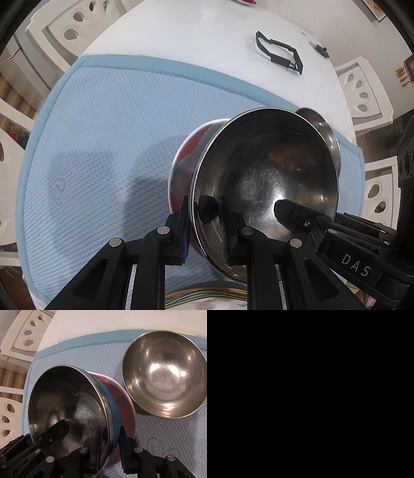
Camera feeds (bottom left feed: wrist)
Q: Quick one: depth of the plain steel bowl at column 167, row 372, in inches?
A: 5.1 inches
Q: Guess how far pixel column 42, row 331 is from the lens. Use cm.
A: 41.9 centimeters
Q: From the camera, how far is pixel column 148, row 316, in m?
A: 0.191 meters
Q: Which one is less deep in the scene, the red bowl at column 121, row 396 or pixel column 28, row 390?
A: the red bowl at column 121, row 396
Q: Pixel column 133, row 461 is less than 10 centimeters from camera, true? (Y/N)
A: Y
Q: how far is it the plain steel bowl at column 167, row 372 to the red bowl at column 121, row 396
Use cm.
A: 7.7 centimeters
